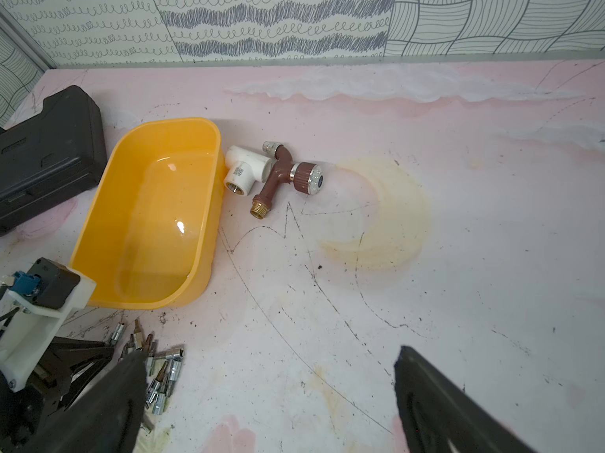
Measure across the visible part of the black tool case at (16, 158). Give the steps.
Actual span ≈ 16.1 cm
Edge pixels: (2, 128), (43, 211)
Span in the image = √((43 − 2)² + (211 − 128)²) = 93 px
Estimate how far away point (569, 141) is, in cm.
32.7
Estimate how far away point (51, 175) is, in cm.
39.3
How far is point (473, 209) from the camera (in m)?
0.313
